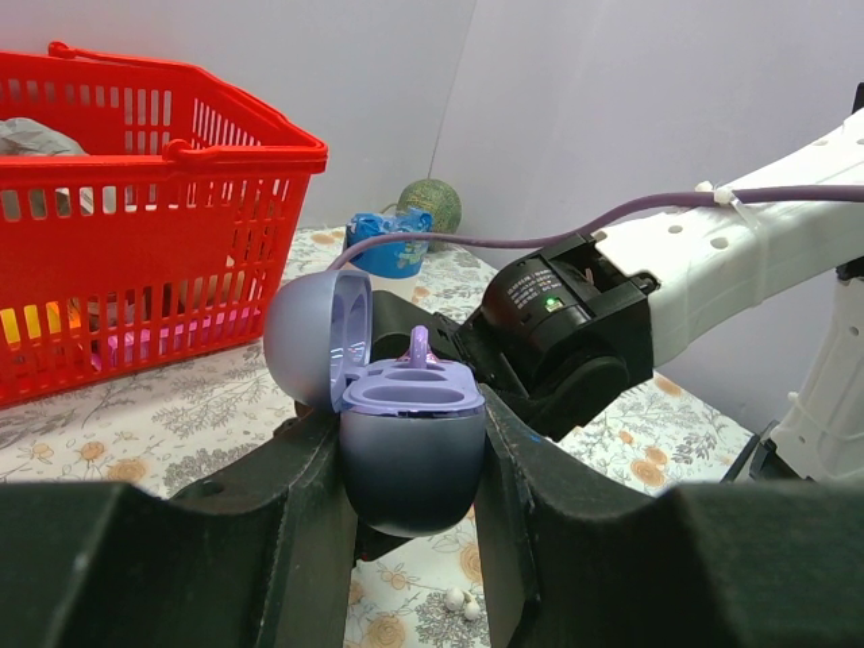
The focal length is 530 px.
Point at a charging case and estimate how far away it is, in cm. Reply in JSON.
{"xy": [412, 411], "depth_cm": 8.8}
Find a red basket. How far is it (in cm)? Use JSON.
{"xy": [145, 243], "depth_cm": 44.4}
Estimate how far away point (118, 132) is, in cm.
63.6
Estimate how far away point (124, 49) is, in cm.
62.2
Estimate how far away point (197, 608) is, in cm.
5.1
